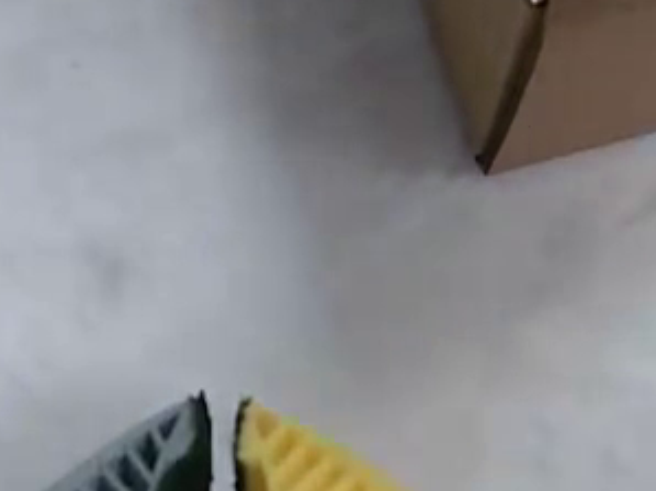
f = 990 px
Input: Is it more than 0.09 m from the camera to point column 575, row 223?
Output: Yes
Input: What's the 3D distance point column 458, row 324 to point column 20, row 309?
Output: Approx. 0.079 m
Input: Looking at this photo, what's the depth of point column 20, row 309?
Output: Approx. 0.178 m
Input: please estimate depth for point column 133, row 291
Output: Approx. 0.178 m
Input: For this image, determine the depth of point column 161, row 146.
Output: Approx. 0.184 m
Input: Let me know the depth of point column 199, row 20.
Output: Approx. 0.192 m
